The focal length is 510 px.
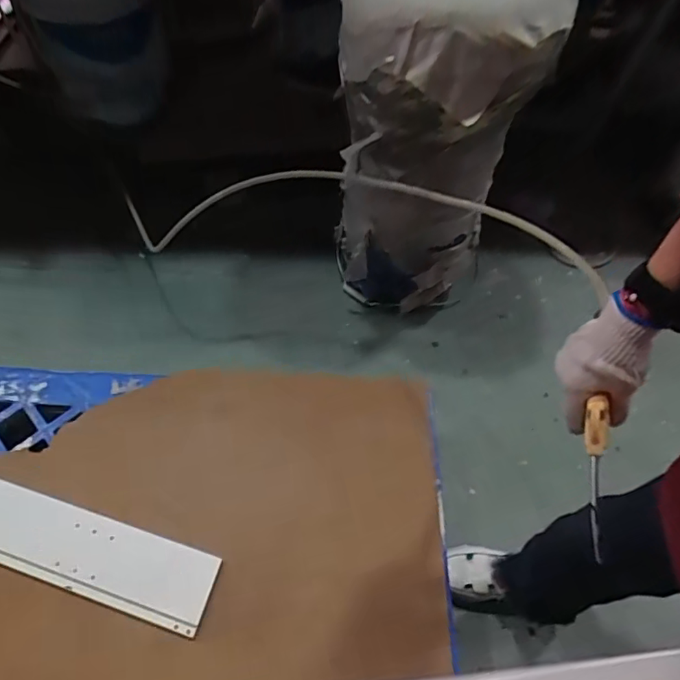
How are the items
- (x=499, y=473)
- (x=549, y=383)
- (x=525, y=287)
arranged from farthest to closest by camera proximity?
(x=525, y=287) → (x=549, y=383) → (x=499, y=473)

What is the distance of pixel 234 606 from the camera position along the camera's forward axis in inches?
29.63

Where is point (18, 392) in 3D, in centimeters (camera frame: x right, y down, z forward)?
(-61.3, 9.9, 90.7)

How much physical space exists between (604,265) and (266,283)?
2.687 ft

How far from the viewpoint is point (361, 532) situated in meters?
0.856

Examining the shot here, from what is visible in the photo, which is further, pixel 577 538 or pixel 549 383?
pixel 549 383

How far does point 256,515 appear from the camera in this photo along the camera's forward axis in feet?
2.722

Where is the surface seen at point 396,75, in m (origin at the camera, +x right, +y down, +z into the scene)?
(0.078, -0.378, 0.782)

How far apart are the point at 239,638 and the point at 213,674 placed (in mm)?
60

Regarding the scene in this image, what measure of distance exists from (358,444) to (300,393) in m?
0.138

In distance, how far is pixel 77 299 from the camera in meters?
1.260

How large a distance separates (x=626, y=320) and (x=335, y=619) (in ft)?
1.953

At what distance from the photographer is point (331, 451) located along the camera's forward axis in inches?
35.19

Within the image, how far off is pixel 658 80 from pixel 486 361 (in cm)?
83.9

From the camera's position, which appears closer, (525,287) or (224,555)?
(224,555)

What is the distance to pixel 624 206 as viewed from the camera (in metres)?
1.538

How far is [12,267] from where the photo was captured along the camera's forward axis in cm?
122.2

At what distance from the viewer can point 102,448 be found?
0.861m

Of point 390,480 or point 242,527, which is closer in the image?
point 242,527

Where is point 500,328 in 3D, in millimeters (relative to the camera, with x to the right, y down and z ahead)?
(369, -23, 1260)

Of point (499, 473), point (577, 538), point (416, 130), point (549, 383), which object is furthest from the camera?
point (549, 383)

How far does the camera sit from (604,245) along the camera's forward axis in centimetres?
159.7

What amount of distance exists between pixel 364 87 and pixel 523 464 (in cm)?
76.3
